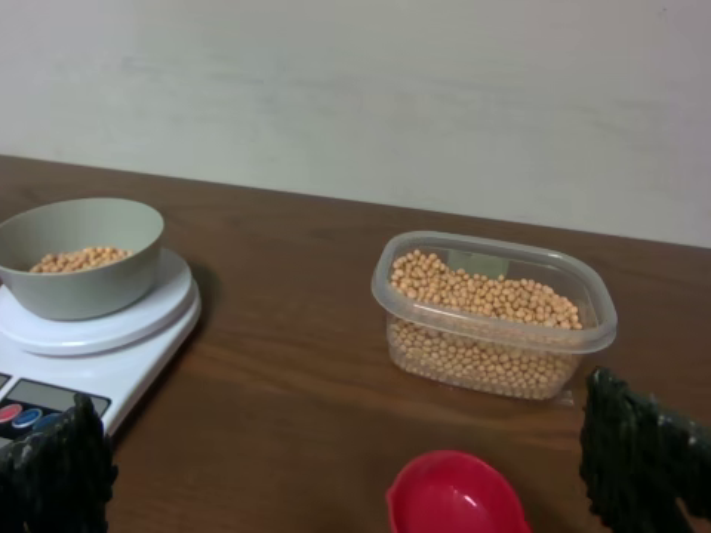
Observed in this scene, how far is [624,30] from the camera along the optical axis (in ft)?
1.63

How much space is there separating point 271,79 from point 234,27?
0.232ft

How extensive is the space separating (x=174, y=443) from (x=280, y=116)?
425mm

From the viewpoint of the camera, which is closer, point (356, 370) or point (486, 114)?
point (356, 370)

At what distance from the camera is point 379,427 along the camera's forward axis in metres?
0.32

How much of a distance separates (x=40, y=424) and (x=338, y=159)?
0.44m

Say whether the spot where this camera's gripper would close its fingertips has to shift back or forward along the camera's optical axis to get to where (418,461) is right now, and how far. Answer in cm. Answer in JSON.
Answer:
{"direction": "forward", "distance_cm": 15.9}

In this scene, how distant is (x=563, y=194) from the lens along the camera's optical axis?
58.5 cm

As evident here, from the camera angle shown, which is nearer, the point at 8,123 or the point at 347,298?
the point at 347,298

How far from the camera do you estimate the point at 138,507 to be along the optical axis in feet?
0.83

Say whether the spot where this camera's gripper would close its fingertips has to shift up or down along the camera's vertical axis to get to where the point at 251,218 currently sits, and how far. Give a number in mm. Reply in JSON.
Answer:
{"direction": "up", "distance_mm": 91}

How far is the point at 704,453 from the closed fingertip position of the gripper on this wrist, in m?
0.06

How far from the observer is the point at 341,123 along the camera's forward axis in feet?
1.93

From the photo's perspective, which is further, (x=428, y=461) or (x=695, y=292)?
(x=695, y=292)

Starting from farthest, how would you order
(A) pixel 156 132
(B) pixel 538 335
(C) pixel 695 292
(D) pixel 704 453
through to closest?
(A) pixel 156 132
(C) pixel 695 292
(B) pixel 538 335
(D) pixel 704 453

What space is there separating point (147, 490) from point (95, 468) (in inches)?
7.94

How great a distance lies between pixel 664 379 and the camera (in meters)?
0.38

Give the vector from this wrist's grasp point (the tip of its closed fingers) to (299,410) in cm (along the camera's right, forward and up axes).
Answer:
(-3.2, 22.5, -6.2)

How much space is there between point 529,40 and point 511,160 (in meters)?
0.13

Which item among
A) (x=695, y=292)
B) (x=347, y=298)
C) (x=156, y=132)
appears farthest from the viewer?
(x=156, y=132)

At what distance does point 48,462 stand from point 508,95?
1.841 feet

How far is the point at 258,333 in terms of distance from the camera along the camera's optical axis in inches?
15.13

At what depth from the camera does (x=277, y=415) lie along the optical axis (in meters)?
0.32

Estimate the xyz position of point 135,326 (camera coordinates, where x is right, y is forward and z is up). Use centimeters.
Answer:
(-15.2, 32.4, -4.1)

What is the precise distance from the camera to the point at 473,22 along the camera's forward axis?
513mm

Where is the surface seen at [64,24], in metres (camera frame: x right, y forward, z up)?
(-0.369, 0.583, 0.307)

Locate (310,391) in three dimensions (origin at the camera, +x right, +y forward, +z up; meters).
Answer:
(-0.032, 0.336, -0.088)
